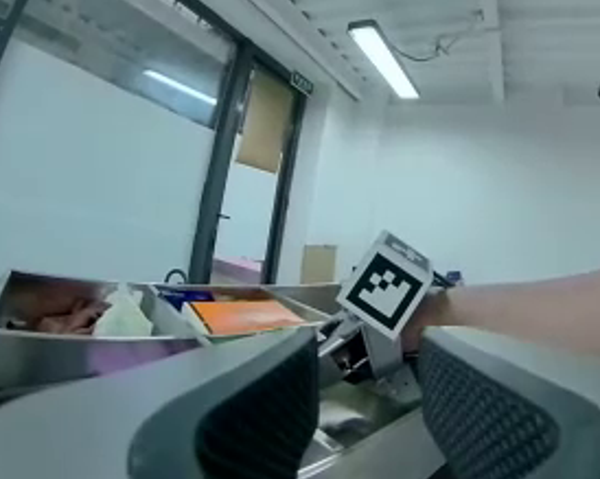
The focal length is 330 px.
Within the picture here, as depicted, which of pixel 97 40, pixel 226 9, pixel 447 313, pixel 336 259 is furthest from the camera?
pixel 336 259

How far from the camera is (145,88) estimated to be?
6.631 feet

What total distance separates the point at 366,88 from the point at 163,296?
365.8 cm

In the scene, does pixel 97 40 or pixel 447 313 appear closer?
pixel 447 313

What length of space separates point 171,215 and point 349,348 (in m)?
2.349

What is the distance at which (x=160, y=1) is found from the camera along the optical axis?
187.8cm

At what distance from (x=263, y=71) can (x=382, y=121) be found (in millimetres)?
1548

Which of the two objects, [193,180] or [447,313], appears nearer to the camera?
[447,313]

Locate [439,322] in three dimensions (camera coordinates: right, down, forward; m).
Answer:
(0.129, 0.084, 0.301)

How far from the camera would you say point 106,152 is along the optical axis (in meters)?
1.927

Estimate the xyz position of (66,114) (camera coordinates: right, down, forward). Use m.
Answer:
(-1.368, -0.639, 1.671)

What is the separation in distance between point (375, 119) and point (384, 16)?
4.537ft

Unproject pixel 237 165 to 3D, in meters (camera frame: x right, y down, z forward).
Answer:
(-0.544, -0.621, 2.794)

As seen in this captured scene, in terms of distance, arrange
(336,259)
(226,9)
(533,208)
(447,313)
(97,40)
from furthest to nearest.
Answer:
(336,259) > (533,208) > (226,9) > (97,40) > (447,313)

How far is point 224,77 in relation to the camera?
2.514 metres

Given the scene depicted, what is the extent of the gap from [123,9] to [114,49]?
10.61 inches

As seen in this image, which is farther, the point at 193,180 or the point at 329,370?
the point at 193,180

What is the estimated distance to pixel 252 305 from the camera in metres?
0.509

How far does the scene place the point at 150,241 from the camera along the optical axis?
7.639 ft

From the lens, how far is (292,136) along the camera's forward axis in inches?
127.00

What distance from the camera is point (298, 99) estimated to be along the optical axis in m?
3.190

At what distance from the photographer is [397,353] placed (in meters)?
0.299

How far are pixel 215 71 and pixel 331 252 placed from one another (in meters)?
2.091
